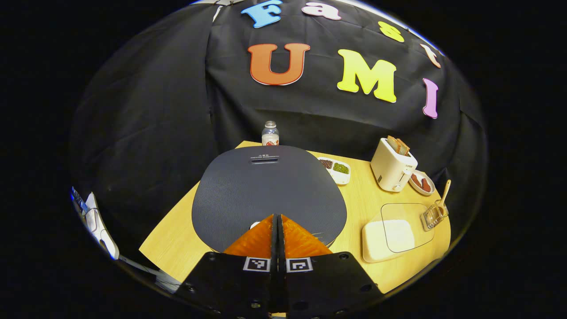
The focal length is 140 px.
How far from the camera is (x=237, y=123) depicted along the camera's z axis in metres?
0.771

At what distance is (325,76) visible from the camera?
0.551 meters

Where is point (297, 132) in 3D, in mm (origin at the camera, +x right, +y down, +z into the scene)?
(77, -176, 735)

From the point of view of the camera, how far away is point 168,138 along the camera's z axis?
1.756 ft

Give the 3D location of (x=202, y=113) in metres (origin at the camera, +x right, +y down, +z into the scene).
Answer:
(-0.449, -0.304, 0.652)

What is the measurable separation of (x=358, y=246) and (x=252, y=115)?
782 millimetres

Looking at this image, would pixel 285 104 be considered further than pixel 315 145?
No

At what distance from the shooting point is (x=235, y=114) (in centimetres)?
73.6

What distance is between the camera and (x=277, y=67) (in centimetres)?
55.9

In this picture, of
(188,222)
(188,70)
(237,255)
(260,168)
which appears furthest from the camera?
(188,70)

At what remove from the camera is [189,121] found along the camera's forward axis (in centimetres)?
60.8

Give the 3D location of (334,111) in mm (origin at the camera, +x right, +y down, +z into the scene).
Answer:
(261, -286, 640)

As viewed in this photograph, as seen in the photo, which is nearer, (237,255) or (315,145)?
(237,255)

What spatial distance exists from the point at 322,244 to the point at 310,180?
0.120 m

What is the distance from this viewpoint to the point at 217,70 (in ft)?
1.845

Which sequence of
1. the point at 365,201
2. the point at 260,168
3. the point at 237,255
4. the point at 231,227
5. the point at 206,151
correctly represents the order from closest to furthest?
1. the point at 237,255
2. the point at 231,227
3. the point at 260,168
4. the point at 365,201
5. the point at 206,151

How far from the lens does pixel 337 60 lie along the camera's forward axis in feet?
1.592

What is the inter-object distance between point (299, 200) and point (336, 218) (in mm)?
54

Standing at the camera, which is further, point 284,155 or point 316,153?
point 316,153

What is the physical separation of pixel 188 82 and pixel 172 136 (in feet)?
1.096

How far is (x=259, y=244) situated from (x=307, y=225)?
2.90 inches

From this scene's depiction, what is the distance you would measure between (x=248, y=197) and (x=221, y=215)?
44 mm

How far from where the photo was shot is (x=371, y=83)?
1.672ft
